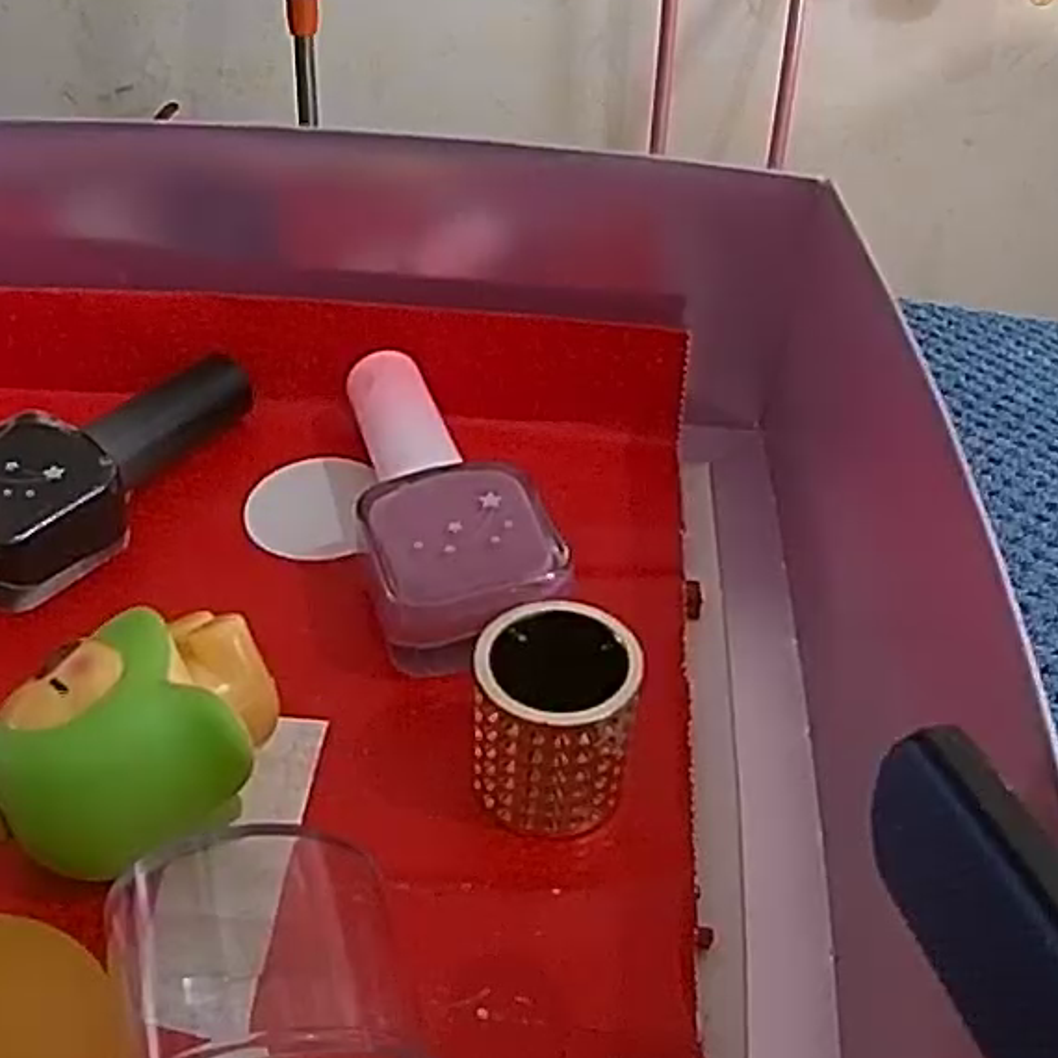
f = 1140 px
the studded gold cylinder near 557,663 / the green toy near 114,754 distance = 6.9 cm
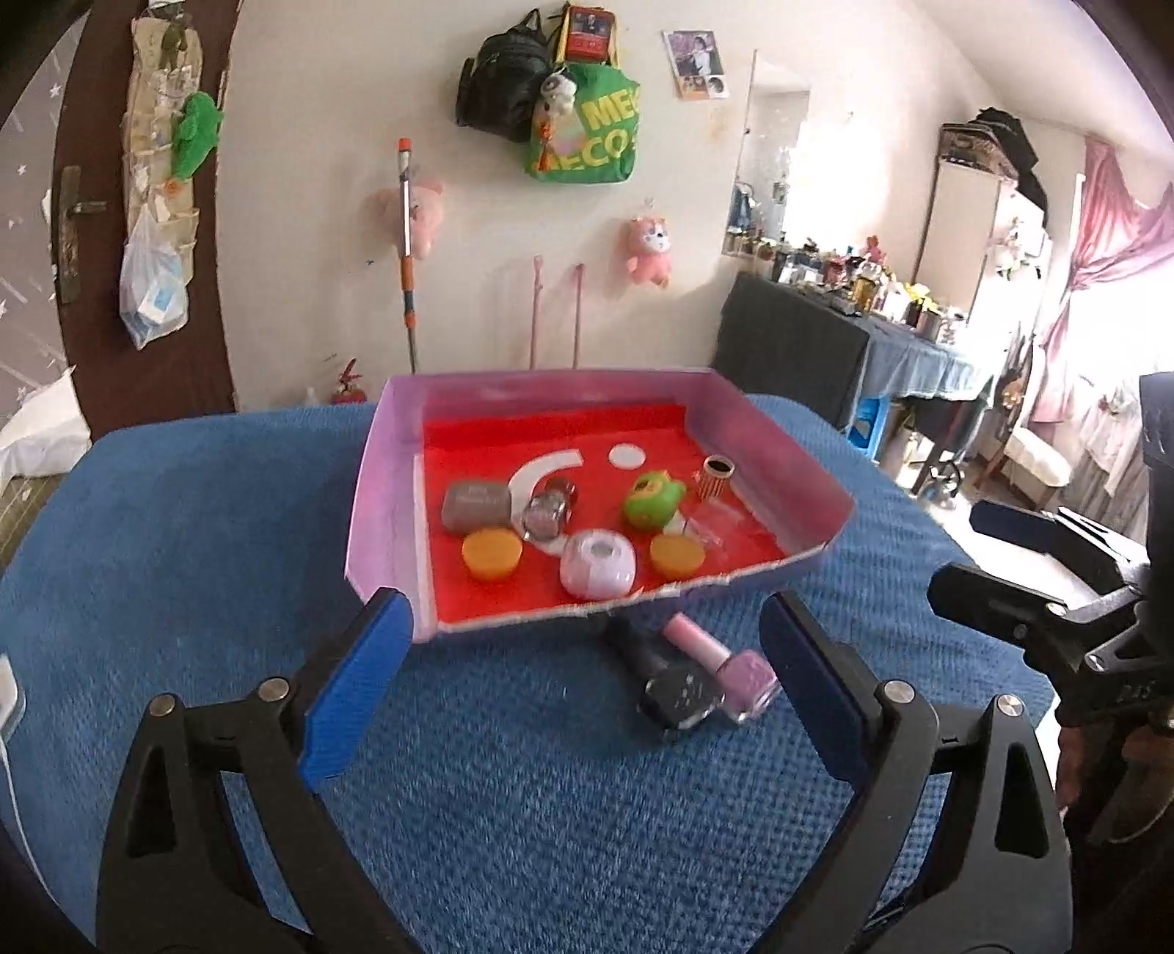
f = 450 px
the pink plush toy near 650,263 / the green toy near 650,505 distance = 127.0 cm
